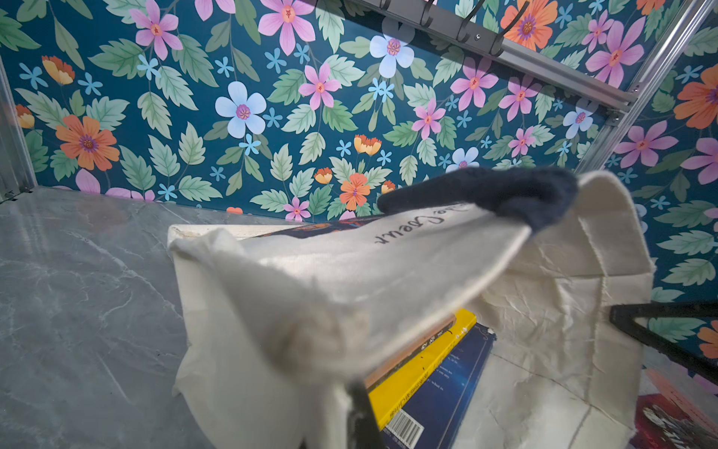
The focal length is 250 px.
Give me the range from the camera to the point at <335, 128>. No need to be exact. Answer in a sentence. I'd say 50 cm.
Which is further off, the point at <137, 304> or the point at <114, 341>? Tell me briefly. Farther: the point at <137, 304>
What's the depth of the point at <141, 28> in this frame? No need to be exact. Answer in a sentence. I'd say 38 cm.
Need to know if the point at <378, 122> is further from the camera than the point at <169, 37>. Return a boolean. True
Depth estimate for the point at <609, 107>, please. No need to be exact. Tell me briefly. Roughly 57 cm from the viewpoint.
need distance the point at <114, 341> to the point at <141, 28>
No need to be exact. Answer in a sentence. That's roughly 42 cm.
